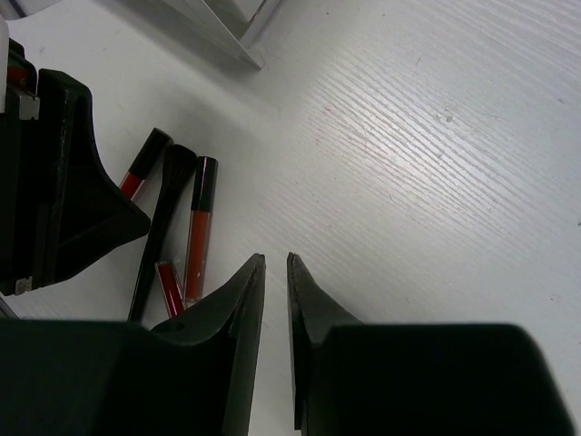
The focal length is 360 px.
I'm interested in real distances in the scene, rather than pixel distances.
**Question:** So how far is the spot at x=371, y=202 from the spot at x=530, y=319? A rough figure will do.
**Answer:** roughly 111mm

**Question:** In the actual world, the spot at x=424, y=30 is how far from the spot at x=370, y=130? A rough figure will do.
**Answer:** roughly 68mm

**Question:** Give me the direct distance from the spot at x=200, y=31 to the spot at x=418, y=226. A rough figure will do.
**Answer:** roughly 212mm

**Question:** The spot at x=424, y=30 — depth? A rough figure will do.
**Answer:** roughly 218mm

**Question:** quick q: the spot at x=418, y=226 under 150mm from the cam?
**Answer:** no

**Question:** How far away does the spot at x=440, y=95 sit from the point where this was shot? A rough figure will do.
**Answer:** roughly 214mm

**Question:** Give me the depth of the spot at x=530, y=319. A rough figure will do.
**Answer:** roughly 199mm

